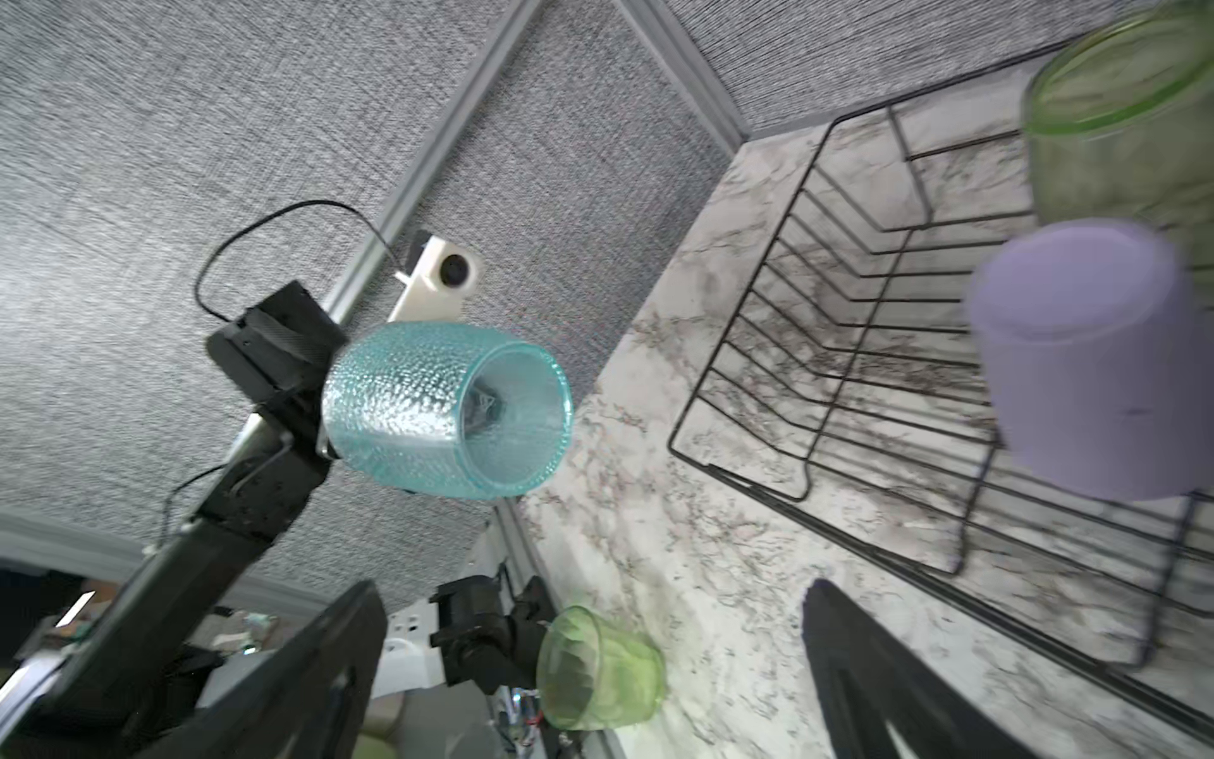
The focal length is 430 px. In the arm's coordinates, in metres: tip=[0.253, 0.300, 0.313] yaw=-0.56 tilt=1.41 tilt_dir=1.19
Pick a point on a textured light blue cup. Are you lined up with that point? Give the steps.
Textured light blue cup: at (449, 404)
Where the gripper would land if lowered vertically: below the picture
Offset right in the picture ≈ -0.034 m
Offset up in the picture ≈ 0.061 m
Picture right, in the arm's axes = (cos(yaw), sin(yaw)) = (cos(-0.56), sin(-0.56)) = (0.847, -0.531)
Picture up, in the arm's axes = (-sin(yaw), cos(yaw)) = (0.531, 0.847)
Move = offset right · picture right + offset up · picture up = -0.034 · (0.847, -0.531) + 0.061 · (0.531, 0.847) = (0.004, 0.070) m
Target = tip + move = (0.253, 0.300) + (0.004, 0.070) = (0.257, 0.370) m
Distance to move = √(0.004² + 0.070²) = 0.070 m
Lined up (within 0.02 m)? 0.070 ≥ 0.02, so no
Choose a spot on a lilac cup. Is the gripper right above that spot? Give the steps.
Lilac cup: at (1081, 304)
Where the gripper would land if lowered vertically: below the picture
Offset right in the picture ≈ 0.142 m
Offset up in the picture ≈ 0.101 m
Picture right, in the arm's axes = (cos(yaw), sin(yaw)) = (cos(-0.56), sin(-0.56)) = (0.847, -0.531)
Picture up, in the arm's axes = (-sin(yaw), cos(yaw)) = (0.531, 0.847)
Move = offset right · picture right + offset up · picture up = 0.142 · (0.847, -0.531) + 0.101 · (0.531, 0.847) = (0.174, 0.010) m
Target = tip + move = (0.253, 0.300) + (0.174, 0.010) = (0.427, 0.310) m
Distance to move = √(0.174² + 0.010²) = 0.174 m
Lined up (within 0.02 m)? 0.174 ≥ 0.02, so no
